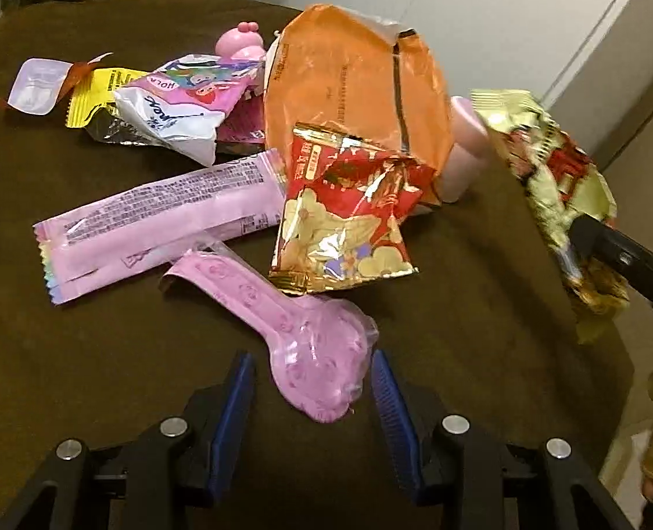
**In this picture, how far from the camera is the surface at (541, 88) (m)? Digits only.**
0.462

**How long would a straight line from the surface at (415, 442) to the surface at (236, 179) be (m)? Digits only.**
0.124

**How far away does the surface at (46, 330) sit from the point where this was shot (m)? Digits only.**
0.097

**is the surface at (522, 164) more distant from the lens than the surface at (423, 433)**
yes

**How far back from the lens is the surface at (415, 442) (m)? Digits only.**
0.071

